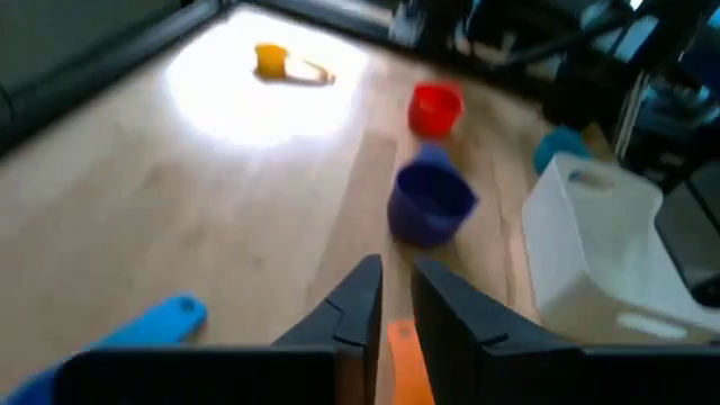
From the viewpoint of this photo, the spot at <318, 133> is 0.466 m away.
In this image, the depth of the yellow cup at <276, 62> is roughly 0.530 m.
The distance from the camera to the spot at <376, 124> comes out to 0.512 m.
